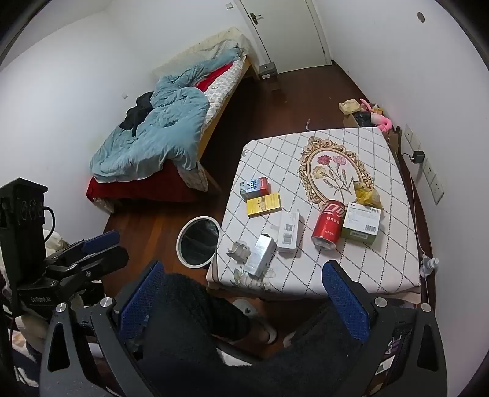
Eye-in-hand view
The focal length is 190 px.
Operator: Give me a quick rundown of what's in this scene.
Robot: A wide-angle view of a bedroom with a dark wood floor, white walls and an unmade bed with a blue duvet on the left. In the middle is a table with a white grid-patterned cover and a floral design, holding several small boxes and a red can. A dark gripper with blue pads is in the foreground.
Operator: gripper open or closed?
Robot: It's open, with the two fingers spread wide apart.
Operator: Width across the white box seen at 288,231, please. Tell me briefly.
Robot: 4.7 centimetres
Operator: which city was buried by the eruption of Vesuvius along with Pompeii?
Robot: Herculaneum was buried along with Pompeii in 79 AD.
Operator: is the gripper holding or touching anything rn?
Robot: No, there's nothing between the fingers and it doesn't appear to be touching anything.
